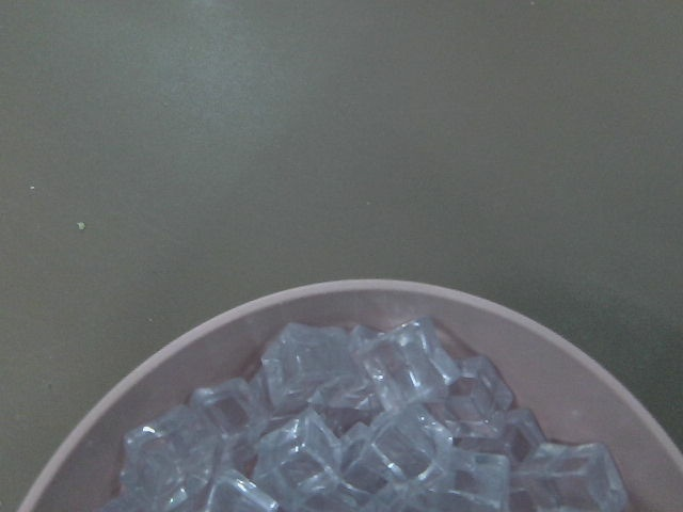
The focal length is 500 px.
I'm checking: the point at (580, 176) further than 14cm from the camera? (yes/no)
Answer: Yes.
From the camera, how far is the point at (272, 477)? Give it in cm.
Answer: 17.2cm.
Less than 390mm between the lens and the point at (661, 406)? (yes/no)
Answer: Yes.
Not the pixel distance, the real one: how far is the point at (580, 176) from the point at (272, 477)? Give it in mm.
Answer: 238mm.
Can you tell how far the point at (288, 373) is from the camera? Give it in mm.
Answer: 172mm.
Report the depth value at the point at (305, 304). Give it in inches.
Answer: 6.2in.
